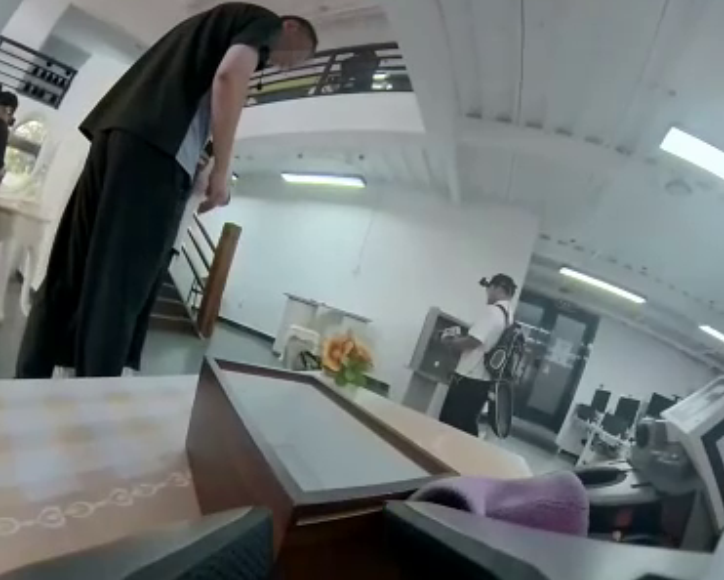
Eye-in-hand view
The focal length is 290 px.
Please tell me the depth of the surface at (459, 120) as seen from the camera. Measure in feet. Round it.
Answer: 8 ft
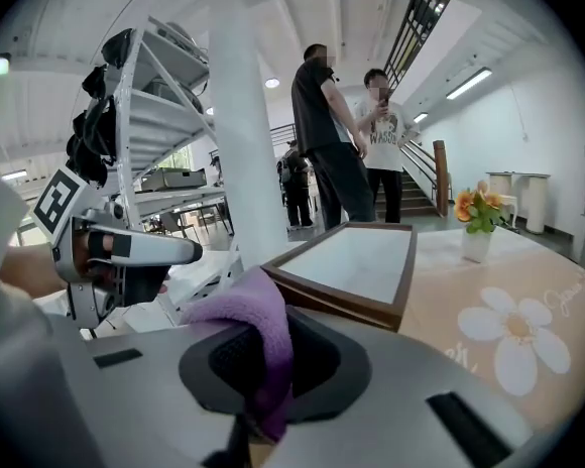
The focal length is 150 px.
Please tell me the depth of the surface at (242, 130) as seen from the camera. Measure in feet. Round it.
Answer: 2 ft
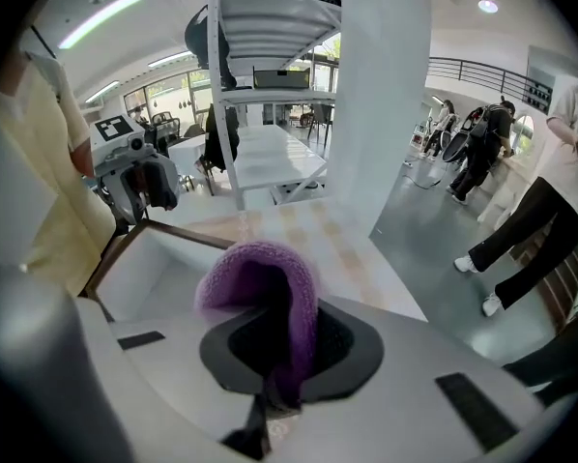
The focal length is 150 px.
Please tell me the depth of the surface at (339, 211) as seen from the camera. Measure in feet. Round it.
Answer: 1 ft
